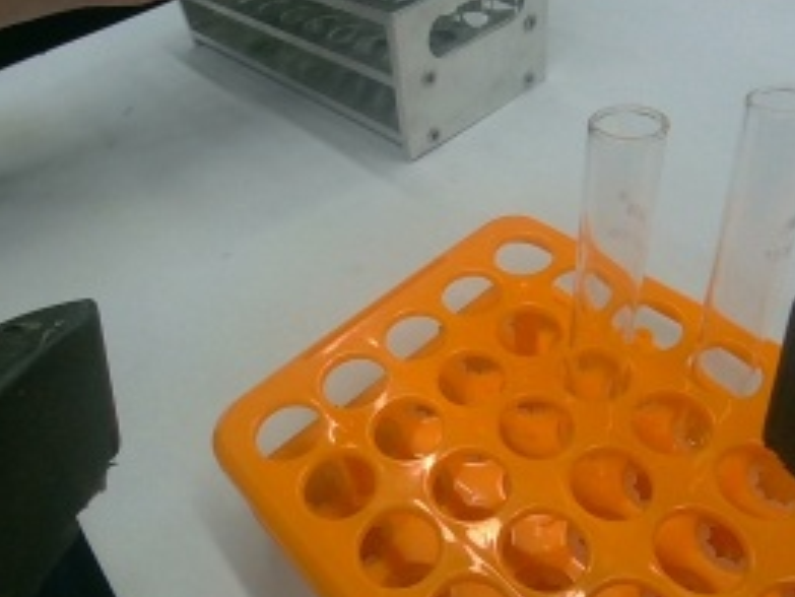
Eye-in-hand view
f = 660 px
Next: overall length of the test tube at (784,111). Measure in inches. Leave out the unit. 2.8
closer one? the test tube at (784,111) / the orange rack test tube
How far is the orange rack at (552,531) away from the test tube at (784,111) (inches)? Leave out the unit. 3.8
